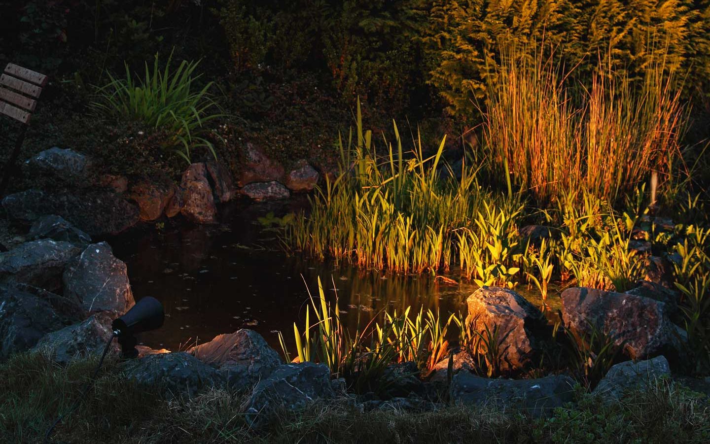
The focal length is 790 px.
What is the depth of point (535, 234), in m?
6.191
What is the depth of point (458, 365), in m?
4.008
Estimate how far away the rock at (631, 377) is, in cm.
341.2
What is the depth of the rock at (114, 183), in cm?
675.0
